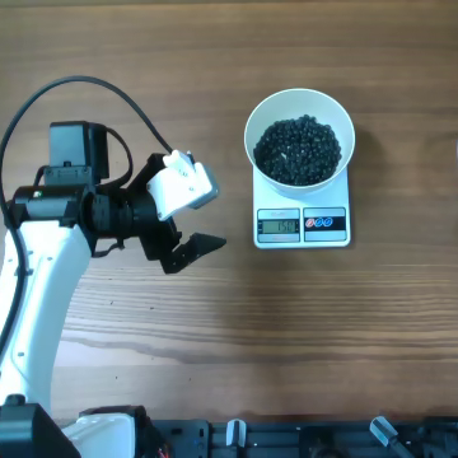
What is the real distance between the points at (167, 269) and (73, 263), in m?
0.198
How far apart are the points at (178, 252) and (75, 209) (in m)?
0.183
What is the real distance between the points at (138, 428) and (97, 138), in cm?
34.3
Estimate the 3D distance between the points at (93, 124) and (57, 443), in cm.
33.8
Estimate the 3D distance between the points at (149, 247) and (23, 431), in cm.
33.3
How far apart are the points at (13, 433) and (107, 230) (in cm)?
28.4
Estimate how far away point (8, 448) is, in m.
0.397
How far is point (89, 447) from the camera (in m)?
0.561
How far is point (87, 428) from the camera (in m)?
0.593
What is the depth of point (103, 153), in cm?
63.8
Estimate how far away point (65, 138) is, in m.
0.603
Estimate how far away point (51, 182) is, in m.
0.603
